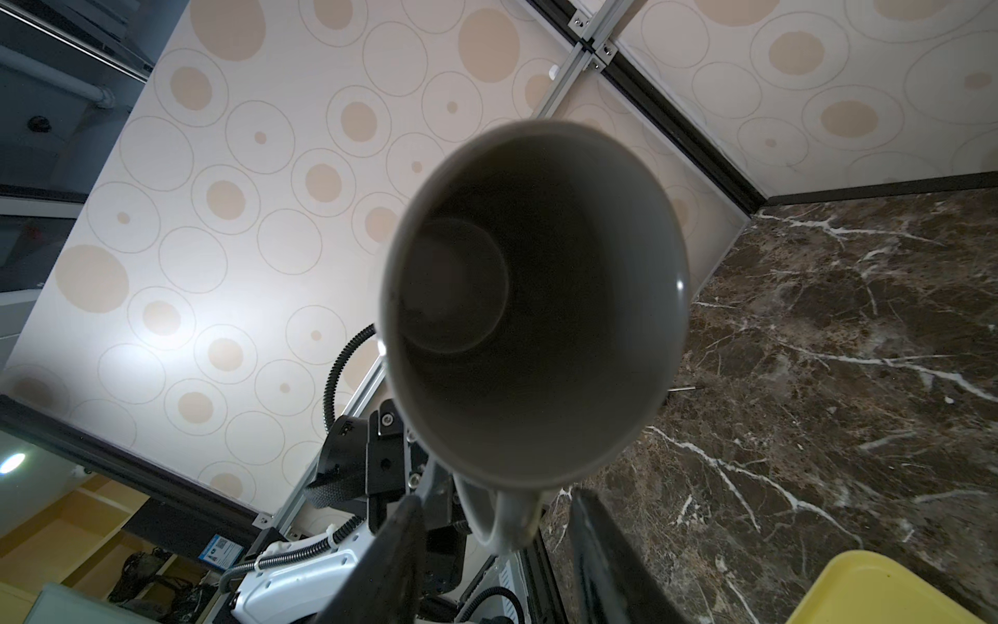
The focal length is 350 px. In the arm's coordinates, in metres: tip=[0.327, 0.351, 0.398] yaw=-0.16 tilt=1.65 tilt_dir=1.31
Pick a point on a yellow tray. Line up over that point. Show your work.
Yellow tray: at (864, 590)
Going straight down, the gripper lands at: (523, 525)
Gap right in the image ≈ 0.008 m
Gap up in the image ≈ 0.124 m (measured parallel to the ground, though from here the point appears below the landing spot)
Image right, in the arm's axes = (cos(yaw), sin(yaw)) = (cos(-0.16), sin(-0.16)) = (0.987, -0.159)
Image up, in the arm's axes = (-sin(yaw), cos(yaw)) = (0.159, 0.987)
Move = gap right · image right + gap up · image up = 0.008 · (0.987, -0.159) + 0.124 · (0.159, 0.987) = (0.028, 0.121) m
Target = tip + move = (0.327, 0.351) + (0.028, 0.121) = (0.355, 0.472) m
Length of the move = √(0.028² + 0.121²) = 0.124 m
Already lined up (within 0.02 m)? 0.124 ≥ 0.02, so no
